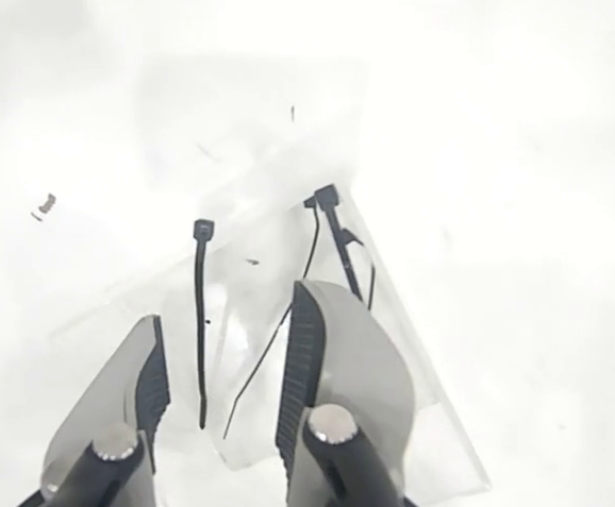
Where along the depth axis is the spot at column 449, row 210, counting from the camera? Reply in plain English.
Looks like 15.4cm.
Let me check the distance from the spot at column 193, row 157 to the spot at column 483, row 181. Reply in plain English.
The distance is about 8.6cm.
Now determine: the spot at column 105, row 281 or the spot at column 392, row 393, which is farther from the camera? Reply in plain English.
The spot at column 105, row 281, it's more distant.
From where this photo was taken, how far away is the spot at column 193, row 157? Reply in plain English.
I'd estimate 15.2cm.
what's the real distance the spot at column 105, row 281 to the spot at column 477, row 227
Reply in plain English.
Close to 12.3cm.
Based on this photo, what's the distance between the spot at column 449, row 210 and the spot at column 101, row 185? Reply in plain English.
It's about 11.1cm.
